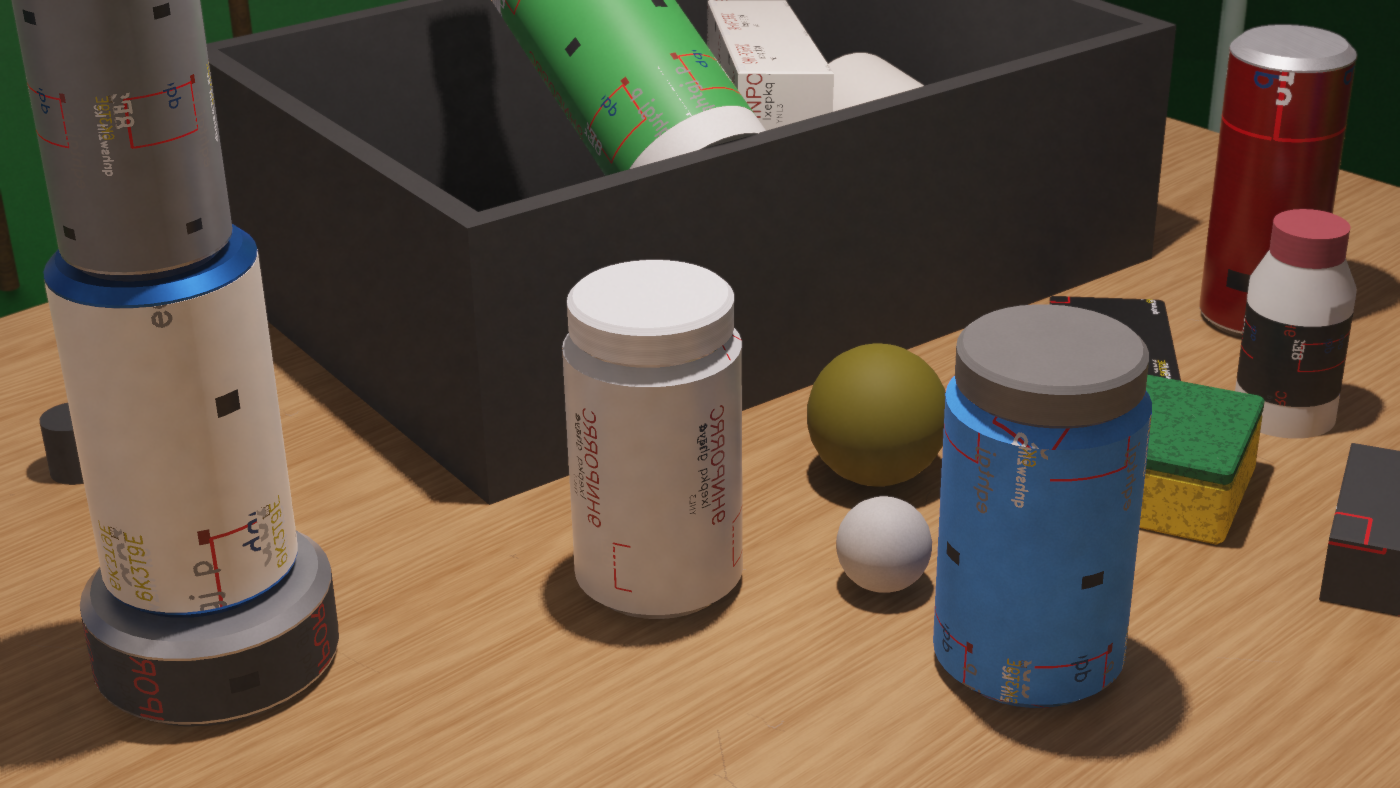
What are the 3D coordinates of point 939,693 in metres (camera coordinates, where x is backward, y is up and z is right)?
(-0.669, -0.102, 0.082)

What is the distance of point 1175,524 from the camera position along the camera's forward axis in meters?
0.75

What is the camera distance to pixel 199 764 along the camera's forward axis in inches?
25.27

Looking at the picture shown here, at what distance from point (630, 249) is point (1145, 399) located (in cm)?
23.0

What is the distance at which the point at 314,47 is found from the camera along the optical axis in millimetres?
935

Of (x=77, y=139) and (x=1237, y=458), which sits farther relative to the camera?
(x=1237, y=458)

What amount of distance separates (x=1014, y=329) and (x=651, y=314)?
121 mm

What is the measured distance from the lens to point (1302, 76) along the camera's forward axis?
2.720 feet

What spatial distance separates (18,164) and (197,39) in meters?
2.77

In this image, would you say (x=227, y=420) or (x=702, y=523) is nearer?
(x=227, y=420)

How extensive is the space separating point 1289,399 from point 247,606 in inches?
16.83

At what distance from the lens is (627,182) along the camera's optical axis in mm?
758

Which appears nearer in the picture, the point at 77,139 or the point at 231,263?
the point at 77,139

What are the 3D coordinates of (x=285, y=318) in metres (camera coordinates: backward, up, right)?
(-0.906, 0.035, -0.192)

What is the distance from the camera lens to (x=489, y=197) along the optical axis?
3.373ft

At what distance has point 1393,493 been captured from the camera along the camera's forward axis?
723mm

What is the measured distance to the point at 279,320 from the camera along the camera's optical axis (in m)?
0.91
